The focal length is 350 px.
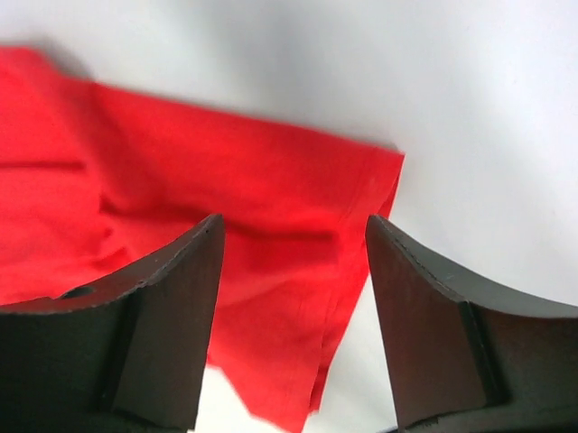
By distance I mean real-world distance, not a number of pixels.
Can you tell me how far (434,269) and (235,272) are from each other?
0.573 ft

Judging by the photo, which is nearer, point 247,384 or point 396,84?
point 396,84

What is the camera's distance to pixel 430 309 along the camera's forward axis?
0.085 m

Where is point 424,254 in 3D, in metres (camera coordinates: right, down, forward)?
(0.039, 0.012, 0.105)

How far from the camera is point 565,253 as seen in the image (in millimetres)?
249

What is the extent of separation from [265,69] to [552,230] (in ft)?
0.758

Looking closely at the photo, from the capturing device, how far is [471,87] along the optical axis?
0.229m

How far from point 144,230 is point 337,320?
6.39 inches

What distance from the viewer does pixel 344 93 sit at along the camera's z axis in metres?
0.238

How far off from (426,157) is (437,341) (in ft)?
0.615

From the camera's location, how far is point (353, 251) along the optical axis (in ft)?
0.807

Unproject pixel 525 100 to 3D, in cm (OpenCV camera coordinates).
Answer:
(15.2, -7.5, 22.8)

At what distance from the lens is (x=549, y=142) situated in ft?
0.763

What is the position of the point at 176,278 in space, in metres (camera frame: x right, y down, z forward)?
(-0.032, 0.017, 0.094)

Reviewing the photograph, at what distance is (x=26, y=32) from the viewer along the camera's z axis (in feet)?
0.825

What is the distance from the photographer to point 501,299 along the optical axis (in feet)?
0.225

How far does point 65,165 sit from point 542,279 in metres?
0.356

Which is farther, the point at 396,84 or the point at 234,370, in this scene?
the point at 234,370

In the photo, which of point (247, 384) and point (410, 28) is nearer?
point (410, 28)

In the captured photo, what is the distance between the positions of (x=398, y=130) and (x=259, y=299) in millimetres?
161

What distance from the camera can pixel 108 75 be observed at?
253 mm
